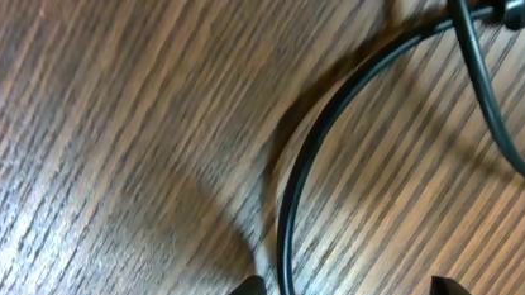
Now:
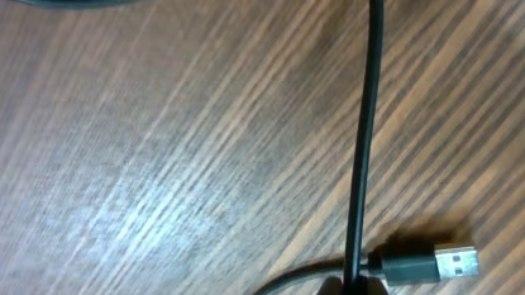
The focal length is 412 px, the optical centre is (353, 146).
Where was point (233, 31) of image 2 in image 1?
[58, 54]
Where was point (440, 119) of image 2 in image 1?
[385, 122]
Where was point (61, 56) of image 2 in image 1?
out of view
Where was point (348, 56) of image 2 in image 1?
[256, 64]
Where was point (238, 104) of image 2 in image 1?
[97, 164]
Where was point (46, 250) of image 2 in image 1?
out of view
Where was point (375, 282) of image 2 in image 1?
on the gripper
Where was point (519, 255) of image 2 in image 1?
[477, 243]
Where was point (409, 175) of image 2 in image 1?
[356, 196]
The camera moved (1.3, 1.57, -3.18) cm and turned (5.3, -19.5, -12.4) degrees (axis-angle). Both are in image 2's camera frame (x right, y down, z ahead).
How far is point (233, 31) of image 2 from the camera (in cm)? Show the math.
In image 1: (58, 54)
Lens distortion: small
Corrected for the turn = (58, 54) rotated by (-5.3, 19.5, 12.4) degrees = (254, 67)
Shift in y = 67 - 31 = 36 px
Pixels from centre = 67 - 146 = -79 px
Depth = (focal length * move down - pixels from centre * move ahead) / shift = (412 * 1.57 - (-79) * (-3.18)) / 36 = (646.84 - 251.22) / 36 = 395.62 / 36 = 11.0 cm
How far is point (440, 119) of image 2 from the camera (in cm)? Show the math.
In image 1: (385, 122)
Lens distortion: small
Corrected for the turn = (385, 122) rotated by (-5.3, 19.5, 12.4) degrees = (535, 184)
Shift in x = 535 - 440 = 95 px
Pixels from centre = 535 - 353 = 182 px
Depth = (focal length * move right - pixels from centre * move ahead) / shift = (412 * 1.3 - 182 * (-3.18)) / 95 = (535.6 - (-578.76)) / 95 = 1114.36 / 95 = 11.7 cm
